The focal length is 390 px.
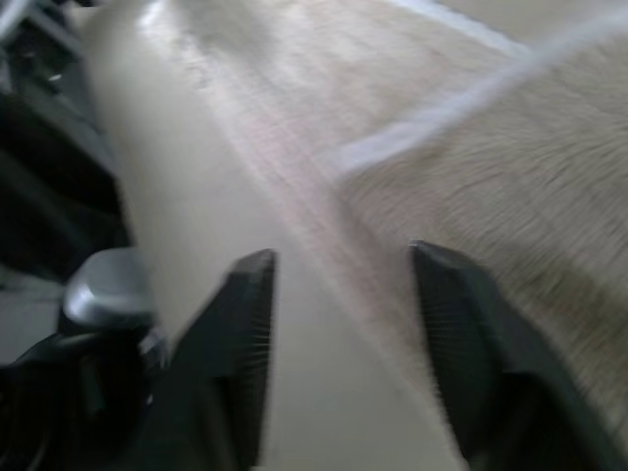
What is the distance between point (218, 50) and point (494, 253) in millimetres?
206

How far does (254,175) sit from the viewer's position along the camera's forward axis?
18.6 cm

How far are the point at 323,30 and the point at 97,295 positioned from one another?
1.194 feet

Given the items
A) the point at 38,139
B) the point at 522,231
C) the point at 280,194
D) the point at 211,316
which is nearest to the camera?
the point at 211,316

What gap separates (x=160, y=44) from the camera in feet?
0.920

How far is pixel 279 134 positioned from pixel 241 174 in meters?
0.027

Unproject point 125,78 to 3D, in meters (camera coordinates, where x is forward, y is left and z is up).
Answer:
(0.291, 0.140, 0.118)

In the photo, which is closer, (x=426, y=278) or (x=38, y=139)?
(x=426, y=278)

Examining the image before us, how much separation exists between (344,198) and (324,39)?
8.9cm

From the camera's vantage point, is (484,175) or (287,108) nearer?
(484,175)

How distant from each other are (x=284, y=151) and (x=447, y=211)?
3.44 inches

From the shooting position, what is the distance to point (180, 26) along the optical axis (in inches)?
10.82

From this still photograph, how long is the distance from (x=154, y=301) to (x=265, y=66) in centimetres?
13.5

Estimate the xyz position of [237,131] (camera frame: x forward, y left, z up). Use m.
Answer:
(0.203, 0.037, 0.054)

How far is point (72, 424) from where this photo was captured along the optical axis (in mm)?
297

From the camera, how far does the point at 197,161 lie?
21.3 centimetres

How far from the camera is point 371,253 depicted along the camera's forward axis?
129 mm

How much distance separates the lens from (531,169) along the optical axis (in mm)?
108

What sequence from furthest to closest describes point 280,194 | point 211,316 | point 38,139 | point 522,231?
point 38,139 > point 280,194 > point 522,231 > point 211,316

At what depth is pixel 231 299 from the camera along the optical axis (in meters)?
0.074

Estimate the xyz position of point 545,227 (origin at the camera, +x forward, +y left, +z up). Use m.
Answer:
(0.103, -0.063, 0.002)

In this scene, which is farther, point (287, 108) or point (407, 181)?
point (287, 108)

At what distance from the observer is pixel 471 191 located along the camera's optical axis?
0.375ft
